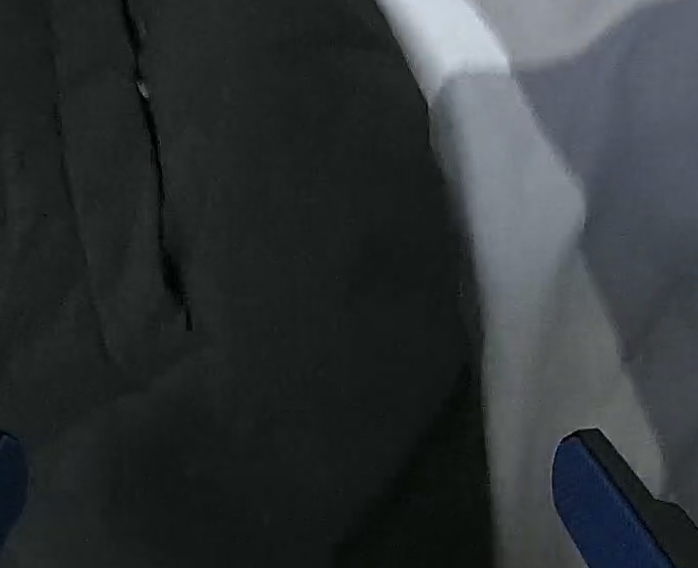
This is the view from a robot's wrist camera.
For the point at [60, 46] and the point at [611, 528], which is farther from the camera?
point at [60, 46]
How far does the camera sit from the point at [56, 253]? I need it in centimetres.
15
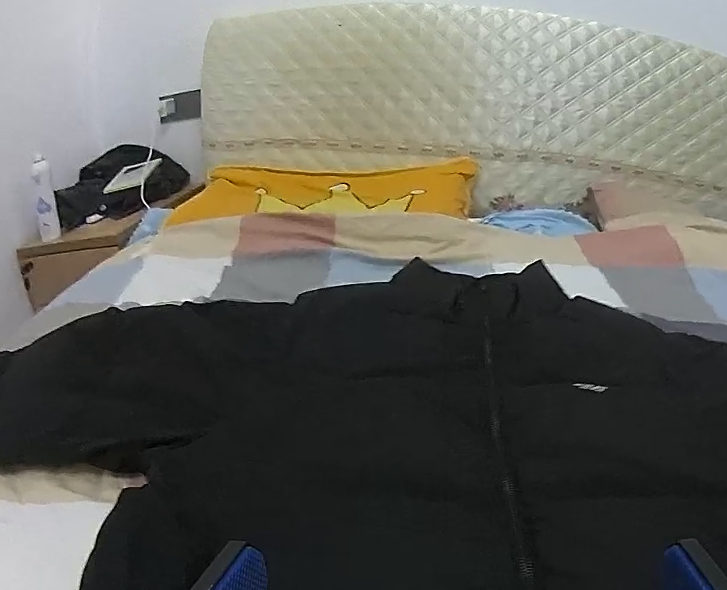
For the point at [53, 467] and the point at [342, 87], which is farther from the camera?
point at [342, 87]
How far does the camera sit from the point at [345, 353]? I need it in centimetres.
47
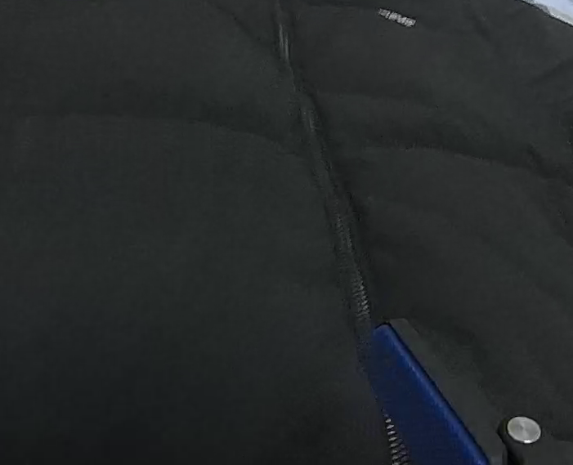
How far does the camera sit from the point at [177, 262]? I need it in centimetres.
18
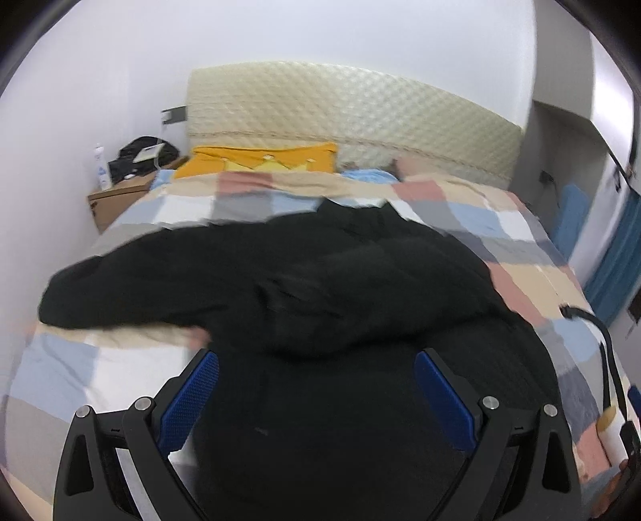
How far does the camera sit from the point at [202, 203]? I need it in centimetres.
63
